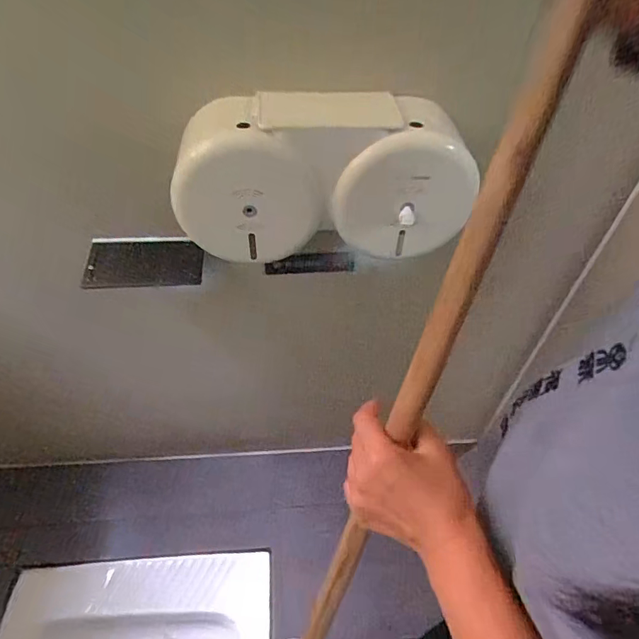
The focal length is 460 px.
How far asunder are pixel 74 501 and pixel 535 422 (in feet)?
3.74

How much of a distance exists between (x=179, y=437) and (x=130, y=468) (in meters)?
0.15

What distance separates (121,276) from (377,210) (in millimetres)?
376

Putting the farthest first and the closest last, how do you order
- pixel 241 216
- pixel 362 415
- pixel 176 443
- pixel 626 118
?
1. pixel 176 443
2. pixel 626 118
3. pixel 241 216
4. pixel 362 415

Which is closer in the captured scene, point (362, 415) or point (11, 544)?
point (362, 415)

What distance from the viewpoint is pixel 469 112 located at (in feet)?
2.24

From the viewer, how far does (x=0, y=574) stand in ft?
3.29

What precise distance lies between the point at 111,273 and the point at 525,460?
0.58m

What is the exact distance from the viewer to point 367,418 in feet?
1.17

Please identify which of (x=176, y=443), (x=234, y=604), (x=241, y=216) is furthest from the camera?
(x=176, y=443)

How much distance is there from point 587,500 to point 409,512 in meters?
0.11

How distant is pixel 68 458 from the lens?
44.44 inches

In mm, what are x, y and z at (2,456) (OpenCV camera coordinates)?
(-747, 323, 1076)

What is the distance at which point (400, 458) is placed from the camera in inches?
12.65

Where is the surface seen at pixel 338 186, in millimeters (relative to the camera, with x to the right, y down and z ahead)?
(22, -155, 530)

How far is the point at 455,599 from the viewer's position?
0.28 meters

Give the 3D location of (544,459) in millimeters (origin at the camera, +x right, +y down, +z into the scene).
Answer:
(146, 91, 298)

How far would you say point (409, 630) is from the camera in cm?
90.2

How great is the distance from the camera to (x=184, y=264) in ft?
2.22

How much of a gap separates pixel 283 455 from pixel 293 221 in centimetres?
83.2

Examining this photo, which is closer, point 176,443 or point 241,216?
point 241,216

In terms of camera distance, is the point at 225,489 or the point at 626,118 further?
the point at 225,489

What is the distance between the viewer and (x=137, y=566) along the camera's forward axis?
1.05m
